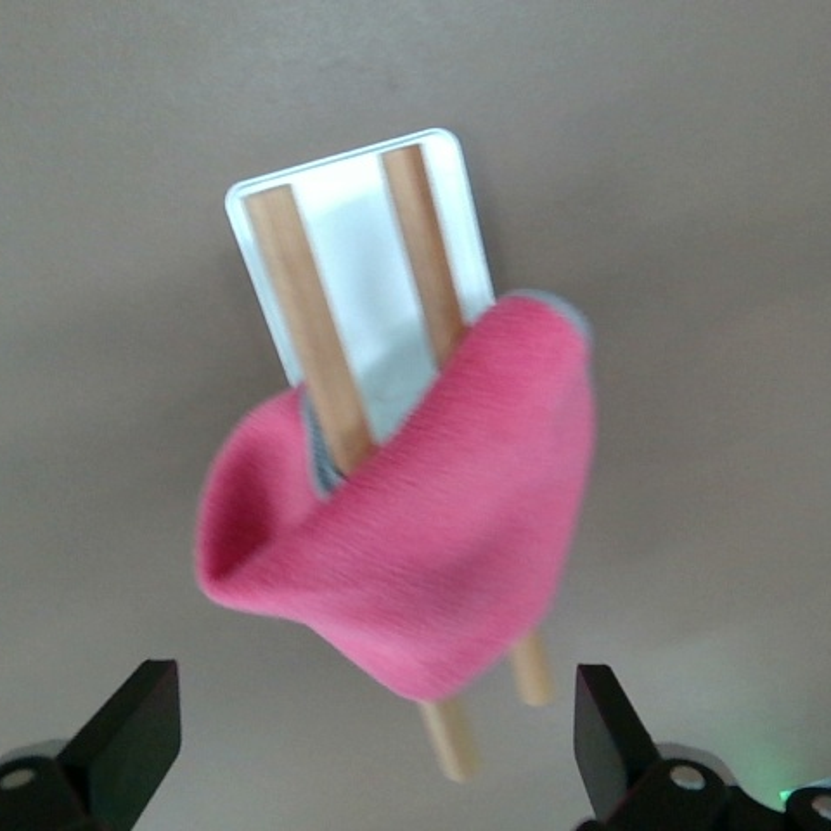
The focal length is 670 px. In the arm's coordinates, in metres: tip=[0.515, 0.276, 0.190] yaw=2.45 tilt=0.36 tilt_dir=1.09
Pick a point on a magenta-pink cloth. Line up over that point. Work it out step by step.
Magenta-pink cloth: pixel (430, 558)
Going straight down, the gripper lands at: (375, 554)
Offset right in the picture ≈ 0.018 m
Offset up in the picture ≈ -0.006 m
Picture right, in the arm's axes = (cos(yaw), sin(yaw)) = (cos(2.45), sin(2.45)) = (-0.770, 0.638)
Picture up, in the arm's axes = (-sin(yaw), cos(yaw)) = (-0.638, -0.770)
Move = offset right × picture right + offset up × picture up = 0.018 × (-0.770, 0.638) + (-0.006) × (-0.638, -0.770) = (-0.010, 0.016) m
Target = tip + move = (0.515, 0.276) + (-0.010, 0.016) = (0.505, 0.292) m
Distance to move = √((-0.010)² + 0.016²) = 0.019 m
Lined up before the move (within 0.02 m)? 0.019 < 0.02, so yes
